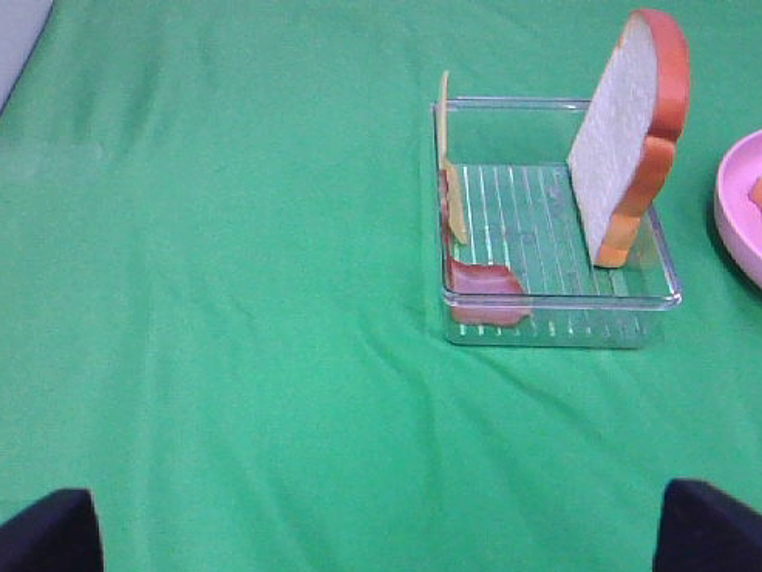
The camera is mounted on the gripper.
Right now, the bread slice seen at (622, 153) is 399 millimeters from the gripper tips.
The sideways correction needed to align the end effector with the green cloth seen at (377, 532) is 4 millimeters to the right.
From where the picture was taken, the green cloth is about 383 millimeters away.
